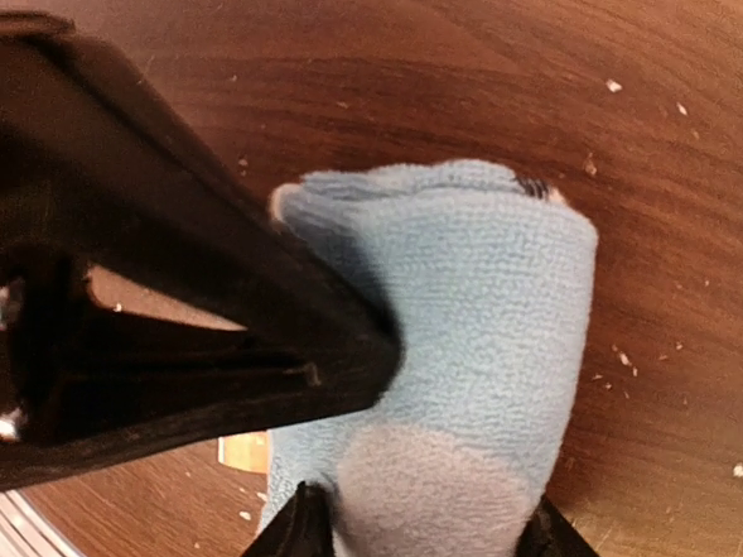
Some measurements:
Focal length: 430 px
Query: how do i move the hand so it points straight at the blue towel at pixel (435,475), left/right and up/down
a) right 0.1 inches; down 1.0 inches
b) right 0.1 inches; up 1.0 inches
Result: b
